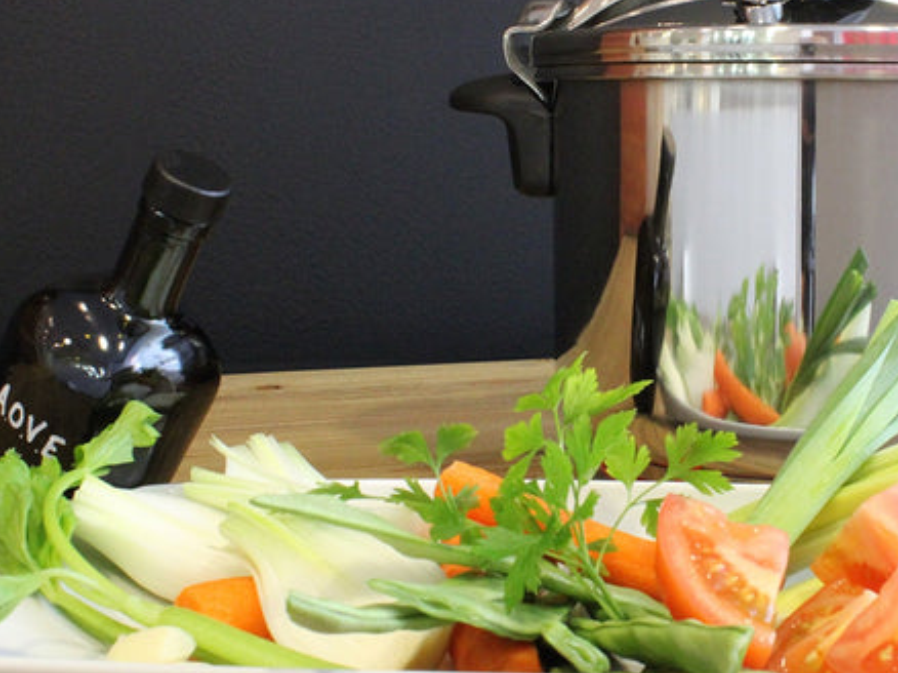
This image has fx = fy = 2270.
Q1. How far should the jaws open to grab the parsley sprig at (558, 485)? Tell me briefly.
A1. Best guess: 9.9 cm.

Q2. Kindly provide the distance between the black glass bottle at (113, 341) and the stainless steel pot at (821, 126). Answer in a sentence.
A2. My estimate is 28.6 cm.

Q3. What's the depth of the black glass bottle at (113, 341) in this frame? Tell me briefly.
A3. About 85.6 cm.

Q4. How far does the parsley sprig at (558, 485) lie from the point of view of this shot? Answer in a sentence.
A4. I'd say 67.9 cm.

